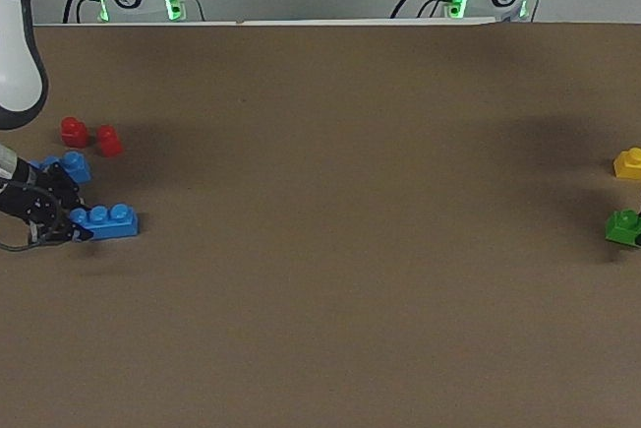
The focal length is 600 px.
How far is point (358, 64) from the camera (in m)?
1.185
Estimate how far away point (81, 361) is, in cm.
84.8
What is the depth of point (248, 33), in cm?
123.0
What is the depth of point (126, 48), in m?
1.204
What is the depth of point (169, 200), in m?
1.001
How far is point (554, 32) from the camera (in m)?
1.241
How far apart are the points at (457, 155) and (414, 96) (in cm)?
14.7
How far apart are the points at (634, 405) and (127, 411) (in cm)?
68.9
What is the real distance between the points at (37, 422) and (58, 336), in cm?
11.4
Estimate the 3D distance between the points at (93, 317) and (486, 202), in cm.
64.2
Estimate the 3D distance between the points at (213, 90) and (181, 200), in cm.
24.2
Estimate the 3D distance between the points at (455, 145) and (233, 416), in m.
0.575
